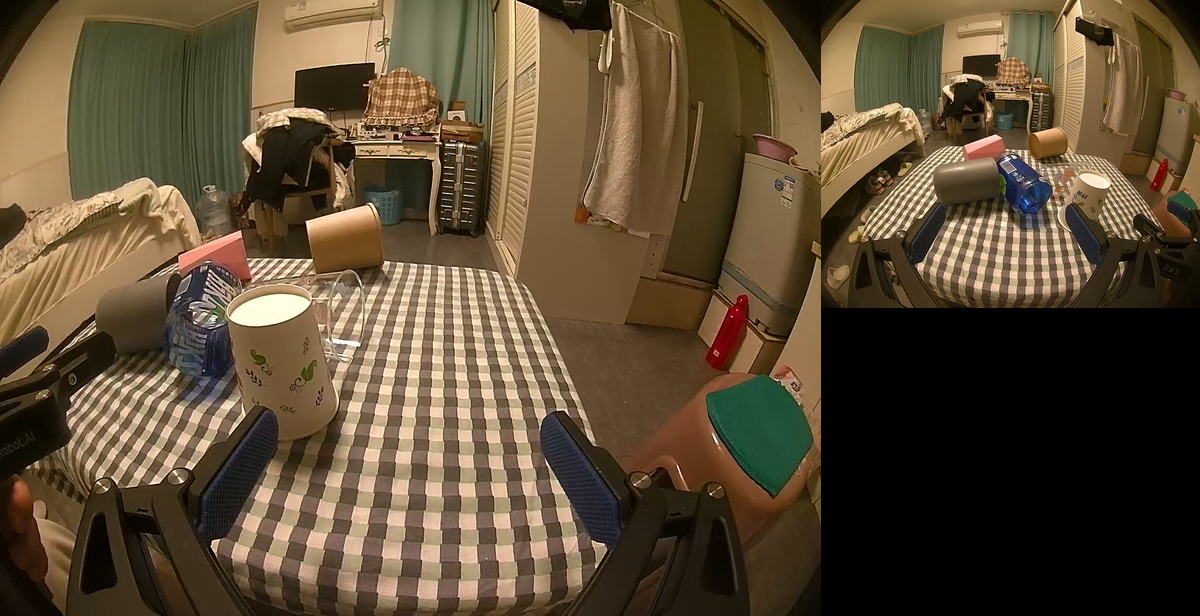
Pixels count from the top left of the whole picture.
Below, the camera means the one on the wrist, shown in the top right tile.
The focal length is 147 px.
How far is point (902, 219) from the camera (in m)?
0.185
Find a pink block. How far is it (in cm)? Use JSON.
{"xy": [984, 150], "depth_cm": 34.9}
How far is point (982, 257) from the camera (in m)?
0.151
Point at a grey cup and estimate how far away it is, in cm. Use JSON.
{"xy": [966, 181], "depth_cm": 21.3}
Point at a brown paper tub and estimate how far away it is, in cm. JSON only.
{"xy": [1047, 145], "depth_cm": 37.2}
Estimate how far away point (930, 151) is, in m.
1.681
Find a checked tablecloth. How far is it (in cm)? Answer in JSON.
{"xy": [1006, 242], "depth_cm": 17.4}
